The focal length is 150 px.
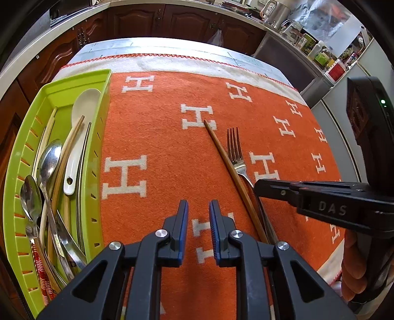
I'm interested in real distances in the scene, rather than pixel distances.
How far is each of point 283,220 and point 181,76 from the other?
0.273 metres

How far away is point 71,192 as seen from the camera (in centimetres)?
10.6

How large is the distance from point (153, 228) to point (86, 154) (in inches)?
3.41

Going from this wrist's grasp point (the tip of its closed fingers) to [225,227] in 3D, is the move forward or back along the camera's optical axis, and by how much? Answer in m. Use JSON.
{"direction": "back", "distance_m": 0.043}

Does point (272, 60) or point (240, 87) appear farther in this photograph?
point (272, 60)

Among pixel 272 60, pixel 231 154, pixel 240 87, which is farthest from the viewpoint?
pixel 272 60

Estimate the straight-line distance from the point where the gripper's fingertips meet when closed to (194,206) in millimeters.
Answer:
17

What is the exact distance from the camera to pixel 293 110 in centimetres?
29.4

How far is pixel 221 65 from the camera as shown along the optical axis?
0.916 ft

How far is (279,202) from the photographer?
17.6cm

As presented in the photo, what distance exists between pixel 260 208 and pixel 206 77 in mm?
235

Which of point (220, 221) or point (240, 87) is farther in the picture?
point (240, 87)

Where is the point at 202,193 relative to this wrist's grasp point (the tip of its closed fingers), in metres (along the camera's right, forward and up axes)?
(0.007, 0.024, 0.008)

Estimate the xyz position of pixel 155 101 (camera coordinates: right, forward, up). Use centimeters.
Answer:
(-5.5, 18.8, 9.0)

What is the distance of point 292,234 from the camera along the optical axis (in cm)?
16.2

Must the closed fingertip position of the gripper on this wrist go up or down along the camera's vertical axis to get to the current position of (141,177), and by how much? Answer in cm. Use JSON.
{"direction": "up", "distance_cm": 2.4}

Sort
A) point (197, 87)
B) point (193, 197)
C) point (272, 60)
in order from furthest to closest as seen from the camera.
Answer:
point (272, 60), point (197, 87), point (193, 197)

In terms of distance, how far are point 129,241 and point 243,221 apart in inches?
4.69

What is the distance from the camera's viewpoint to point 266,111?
0.249 metres

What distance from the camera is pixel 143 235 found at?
0.123 meters

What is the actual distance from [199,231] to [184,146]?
9.4cm

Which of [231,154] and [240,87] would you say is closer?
[231,154]

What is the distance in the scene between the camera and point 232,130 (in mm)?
201

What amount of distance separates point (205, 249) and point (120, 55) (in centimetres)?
36.4

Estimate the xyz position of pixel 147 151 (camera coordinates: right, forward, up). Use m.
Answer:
(-0.052, 0.157, 0.016)

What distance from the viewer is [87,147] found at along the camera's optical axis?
0.094 meters

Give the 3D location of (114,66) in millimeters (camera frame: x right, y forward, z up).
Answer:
(-148, 202, 185)
